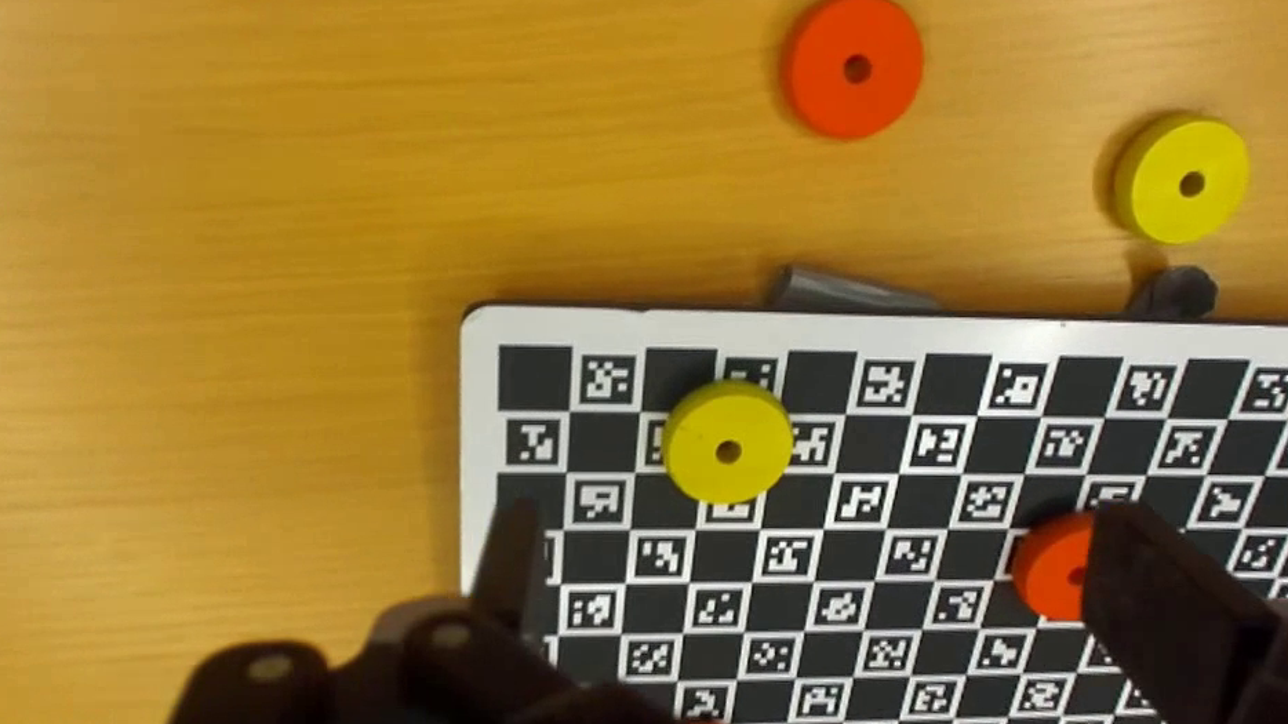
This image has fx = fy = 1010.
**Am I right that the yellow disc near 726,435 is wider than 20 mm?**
yes

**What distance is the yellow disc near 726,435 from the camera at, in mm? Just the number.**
281

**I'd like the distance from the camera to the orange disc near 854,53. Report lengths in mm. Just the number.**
262

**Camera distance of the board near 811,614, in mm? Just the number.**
326

